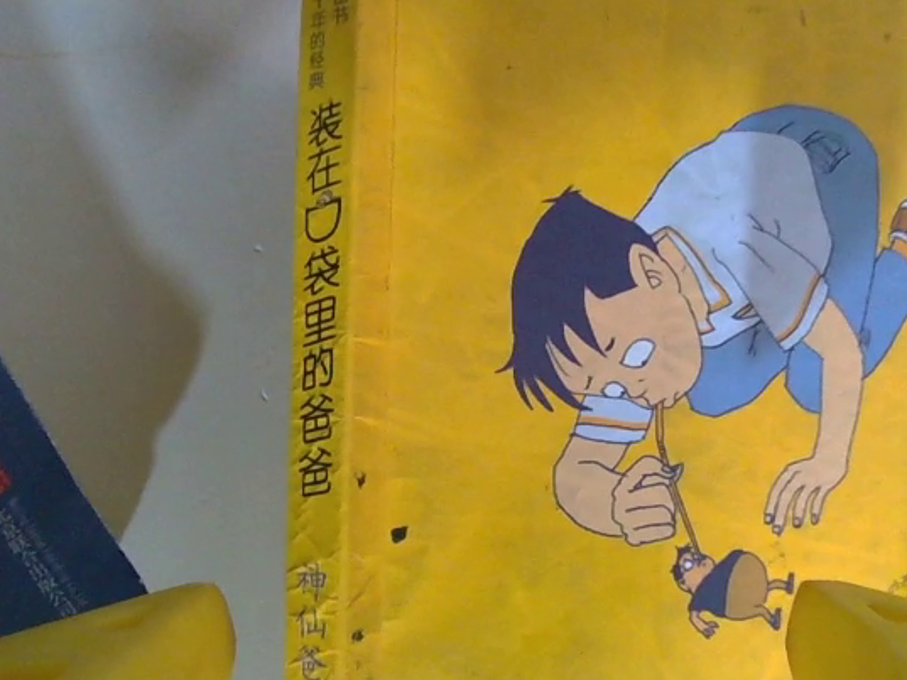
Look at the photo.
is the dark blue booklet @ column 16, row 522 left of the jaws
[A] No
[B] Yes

B

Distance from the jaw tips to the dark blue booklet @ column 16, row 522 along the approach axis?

0.6 inches.

